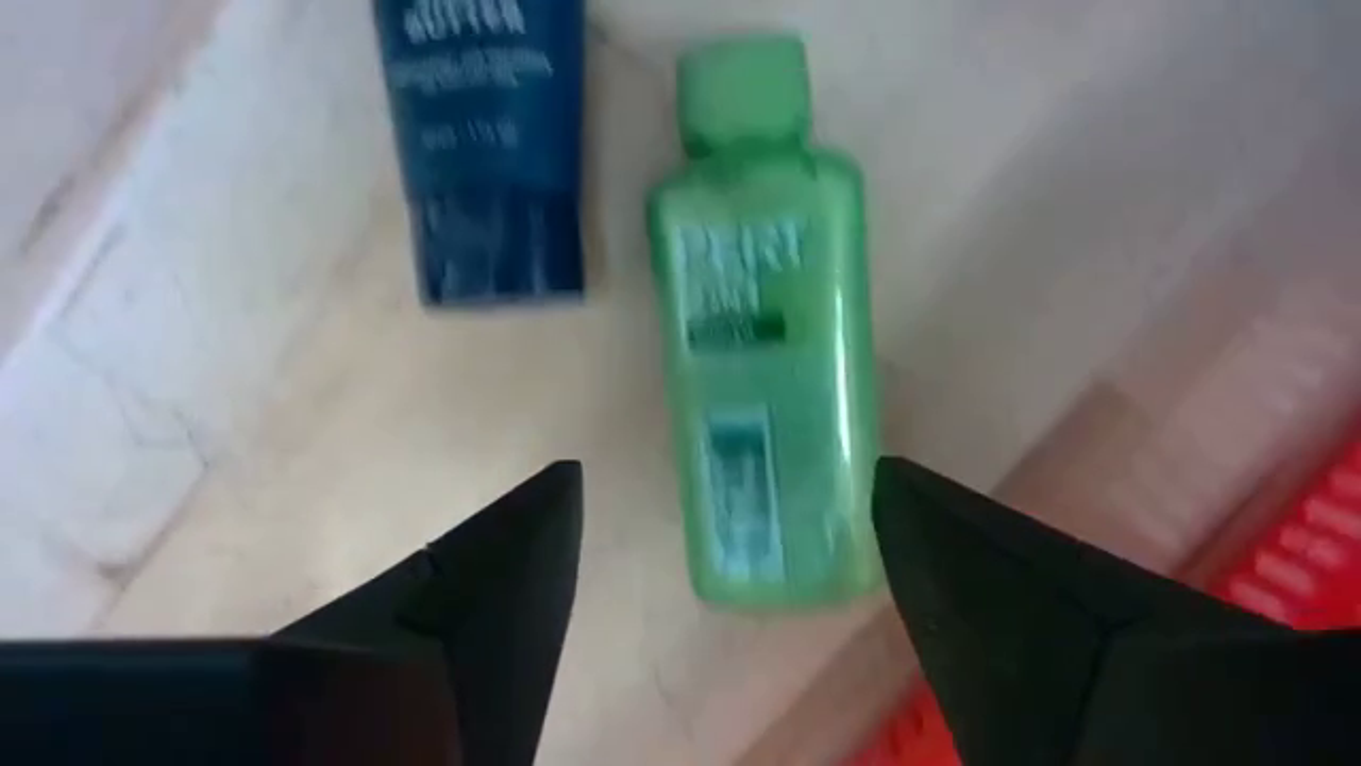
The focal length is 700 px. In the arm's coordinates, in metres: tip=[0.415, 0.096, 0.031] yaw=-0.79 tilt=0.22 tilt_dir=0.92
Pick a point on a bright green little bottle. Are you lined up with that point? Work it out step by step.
Bright green little bottle: at (762, 320)
Where the gripper would land: (741, 484)
Error right in the picture ≈ 0.003 m
Error up in the picture ≈ 0.028 m
Picture right, in the arm's axes = (cos(yaw), sin(yaw)) = (cos(-0.79), sin(-0.79)) = (0.704, -0.710)
Picture up, in the arm's axes = (-sin(yaw), cos(yaw)) = (0.710, 0.704)
Move = error right × picture right + error up × picture up = 0.003 × (0.704, -0.710) + 0.028 × (0.710, 0.704) = (0.022, 0.018) m
Goal = tip + move = (0.415, 0.096) + (0.022, 0.018) = (0.437, 0.114) m
Distance to move = √(0.022² + 0.018²) = 0.028 m
Lined up (within 0.02 m)? 0.028 ≥ 0.02, so no
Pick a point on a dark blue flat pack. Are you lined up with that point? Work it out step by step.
Dark blue flat pack: at (479, 150)
Where the gripper would land: (741, 484)
Error right in the picture ≈ -0.043 m
Error up in the picture ≈ 0.056 m
Picture right, in the arm's axes = (cos(yaw), sin(yaw)) = (cos(-0.79), sin(-0.79)) = (0.704, -0.710)
Picture up, in the arm's axes = (-sin(yaw), cos(yaw)) = (0.710, 0.704)
Move = error right × picture right + error up × picture up = -0.043 × (0.704, -0.710) + 0.056 × (0.710, 0.704) = (0.009, 0.070) m
Goal = tip + move = (0.415, 0.096) + (0.009, 0.070) = (0.424, 0.166) m
Distance to move = √(0.009² + 0.070²) = 0.071 m
Lined up (within 0.02 m)? 0.071 ≥ 0.02, so no
